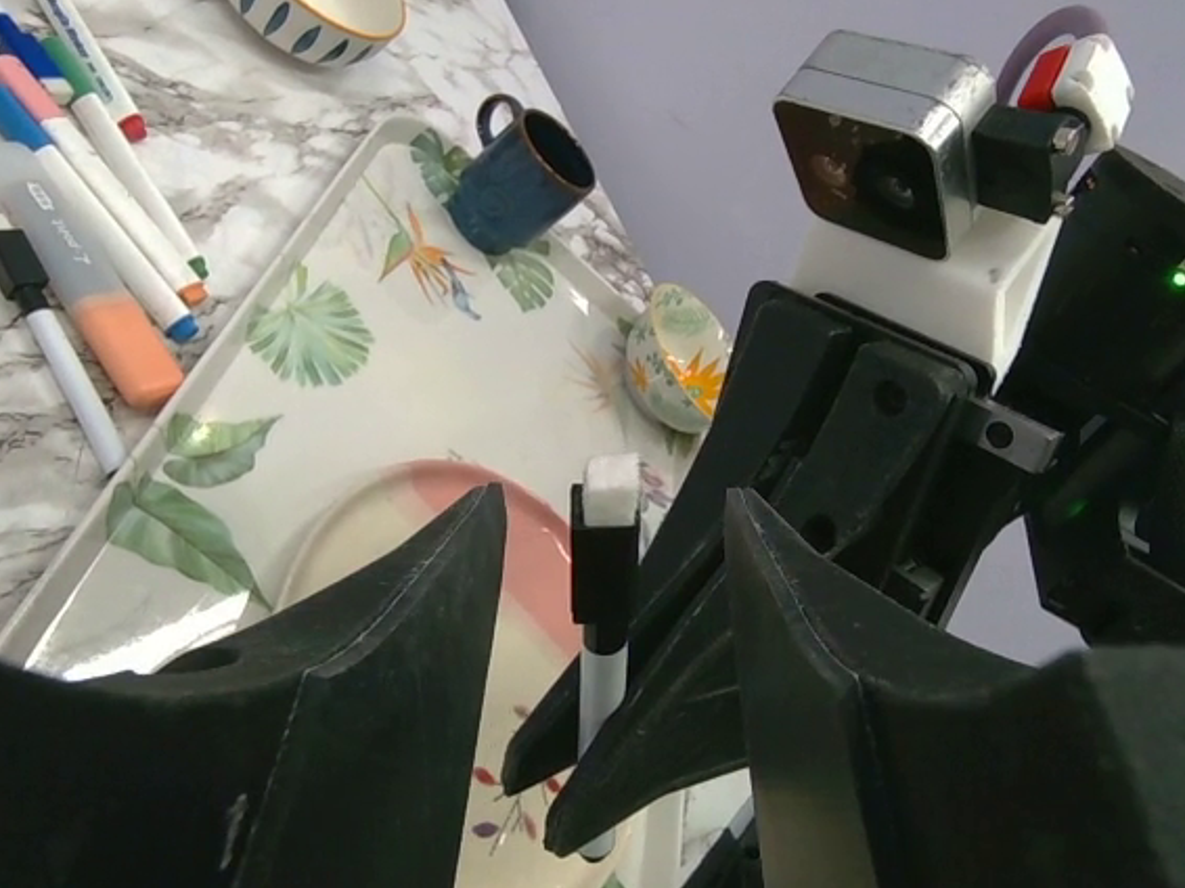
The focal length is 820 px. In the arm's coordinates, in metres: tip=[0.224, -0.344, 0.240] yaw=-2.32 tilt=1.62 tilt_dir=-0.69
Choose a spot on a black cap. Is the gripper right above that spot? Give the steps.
Black cap: at (9, 256)
Spot straight below the gripper: (120, 796)
Offset right in the picture ≈ -0.116 m
Offset up in the picture ≈ 0.158 m
Picture right, in the arm's axes = (cos(yaw), sin(yaw)) = (cos(-2.32), sin(-2.32)) = (-0.681, -0.732)
Picture up, in the arm's axes = (-sin(yaw), cos(yaw)) = (0.732, -0.681)
Move = offset right × picture right + offset up × picture up = -0.116 × (-0.681, -0.732) + 0.158 × (0.732, -0.681) = (0.195, -0.023) m
Target = tip + move = (0.224, -0.344) + (0.195, -0.023) = (0.419, -0.367) m
Length of the move = √(0.195² + (-0.023)²) = 0.196 m
Lined up (within 0.02 m)? 0.196 ≥ 0.02, so no
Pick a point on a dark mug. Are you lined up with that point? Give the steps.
Dark mug: at (530, 176)
Spot straight below the gripper: (120, 796)
Offset right in the picture ≈ 0.054 m
Offset up in the picture ≈ 0.353 m
Picture right, in the arm's axes = (cos(yaw), sin(yaw)) = (cos(-2.32), sin(-2.32)) = (-0.681, -0.732)
Picture up, in the arm's axes = (-sin(yaw), cos(yaw)) = (0.732, -0.681)
Move = offset right × picture right + offset up × picture up = 0.054 × (-0.681, -0.732) + 0.353 × (0.732, -0.681) = (0.222, -0.280) m
Target = tip + move = (0.224, -0.344) + (0.222, -0.280) = (0.446, -0.624) m
Length of the move = √(0.222² + (-0.280)²) = 0.357 m
Lined up (within 0.02 m)? 0.357 ≥ 0.02, so no
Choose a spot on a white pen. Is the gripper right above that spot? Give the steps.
White pen: at (122, 210)
Spot straight below the gripper: (120, 796)
Offset right in the picture ≈ -0.099 m
Offset up in the picture ≈ 0.210 m
Picture right, in the arm's axes = (cos(yaw), sin(yaw)) = (cos(-2.32), sin(-2.32)) = (-0.681, -0.732)
Picture up, in the arm's axes = (-sin(yaw), cos(yaw)) = (0.732, -0.681)
Move = offset right × picture right + offset up × picture up = -0.099 × (-0.681, -0.732) + 0.210 × (0.732, -0.681) = (0.221, -0.071) m
Target = tip + move = (0.224, -0.344) + (0.221, -0.071) = (0.445, -0.415) m
Length of the move = √(0.221² + (-0.071)²) = 0.232 m
Lined up (within 0.02 m)? 0.232 ≥ 0.02, so no
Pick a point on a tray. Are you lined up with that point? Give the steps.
Tray: at (386, 346)
Spot straight below the gripper: (120, 796)
Offset right in the picture ≈ 0.031 m
Offset up in the picture ≈ 0.234 m
Picture right, in the arm's axes = (cos(yaw), sin(yaw)) = (cos(-2.32), sin(-2.32)) = (-0.681, -0.732)
Picture up, in the arm's axes = (-sin(yaw), cos(yaw)) = (0.732, -0.681)
Move = offset right × picture right + offset up × picture up = 0.031 × (-0.681, -0.732) + 0.234 × (0.732, -0.681) = (0.150, -0.182) m
Target = tip + move = (0.224, -0.344) + (0.150, -0.182) = (0.374, -0.526) m
Length of the move = √(0.150² + (-0.182)²) = 0.236 m
Lined up (within 0.02 m)? 0.236 ≥ 0.02, so no
